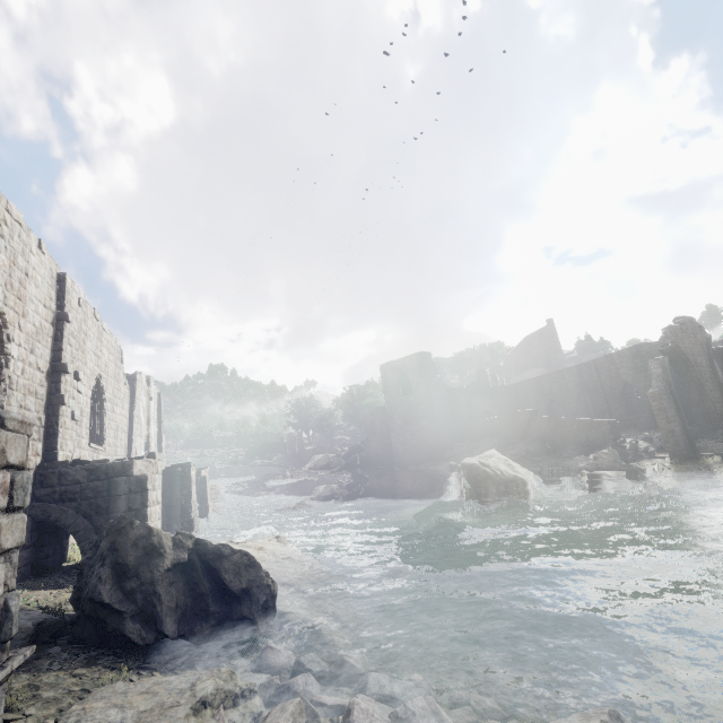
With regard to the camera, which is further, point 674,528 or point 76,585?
point 674,528

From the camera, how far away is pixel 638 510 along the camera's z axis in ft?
51.4

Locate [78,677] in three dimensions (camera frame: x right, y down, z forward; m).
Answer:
(-4.35, 4.86, 5.56)

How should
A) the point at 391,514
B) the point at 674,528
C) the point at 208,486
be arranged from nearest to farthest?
the point at 674,528, the point at 391,514, the point at 208,486

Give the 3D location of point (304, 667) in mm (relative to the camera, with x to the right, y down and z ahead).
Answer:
(-950, 5088, 6020)

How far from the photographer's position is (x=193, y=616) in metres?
7.19

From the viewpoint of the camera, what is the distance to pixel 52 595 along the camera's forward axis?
8617 mm

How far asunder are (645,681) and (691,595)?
208 inches

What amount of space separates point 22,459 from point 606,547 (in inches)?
700

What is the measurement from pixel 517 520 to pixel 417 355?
22518 millimetres

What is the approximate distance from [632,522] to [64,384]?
21950 millimetres

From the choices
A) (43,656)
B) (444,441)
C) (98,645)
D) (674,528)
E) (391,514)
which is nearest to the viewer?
(43,656)

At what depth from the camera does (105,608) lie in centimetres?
656

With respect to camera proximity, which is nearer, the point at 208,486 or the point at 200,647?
the point at 200,647

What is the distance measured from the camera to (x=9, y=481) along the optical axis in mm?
4648

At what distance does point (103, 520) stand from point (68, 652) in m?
5.30

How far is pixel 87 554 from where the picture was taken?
26.2ft

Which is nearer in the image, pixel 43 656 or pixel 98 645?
pixel 43 656

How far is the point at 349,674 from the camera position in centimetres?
609

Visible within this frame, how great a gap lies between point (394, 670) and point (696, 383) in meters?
25.7

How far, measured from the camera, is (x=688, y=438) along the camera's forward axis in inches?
787

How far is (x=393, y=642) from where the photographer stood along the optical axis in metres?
7.60

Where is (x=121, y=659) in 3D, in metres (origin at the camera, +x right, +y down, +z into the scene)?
(-4.10, 5.09, 6.18)
